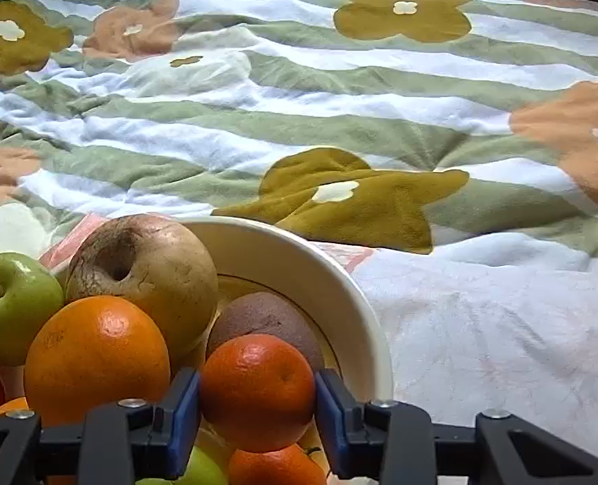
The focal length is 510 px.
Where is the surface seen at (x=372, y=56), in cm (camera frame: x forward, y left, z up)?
(82.5, -12.8, 31.4)

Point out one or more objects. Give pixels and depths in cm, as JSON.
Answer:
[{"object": "small tangerine", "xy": [258, 390], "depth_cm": 12.3}, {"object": "bowl", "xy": [368, 321], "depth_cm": 21.7}]

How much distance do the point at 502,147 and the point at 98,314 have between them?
0.595 metres

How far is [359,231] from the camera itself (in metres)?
0.552

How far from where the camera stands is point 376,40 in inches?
33.70

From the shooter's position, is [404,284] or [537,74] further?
[537,74]

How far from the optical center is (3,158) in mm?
775

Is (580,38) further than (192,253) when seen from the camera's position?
Yes

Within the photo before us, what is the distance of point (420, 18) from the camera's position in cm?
88.2

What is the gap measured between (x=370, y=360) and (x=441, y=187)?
1.325ft

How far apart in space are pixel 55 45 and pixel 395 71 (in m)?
0.748

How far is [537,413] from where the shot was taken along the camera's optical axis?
0.684ft

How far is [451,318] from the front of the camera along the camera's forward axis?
25.1 centimetres

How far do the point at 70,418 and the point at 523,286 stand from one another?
0.766 feet

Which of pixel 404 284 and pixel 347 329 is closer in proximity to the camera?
pixel 347 329

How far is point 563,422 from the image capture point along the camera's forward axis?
0.666ft

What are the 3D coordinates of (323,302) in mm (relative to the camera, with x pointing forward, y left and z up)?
(236, -11, -28)

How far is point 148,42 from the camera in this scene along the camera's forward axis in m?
0.991
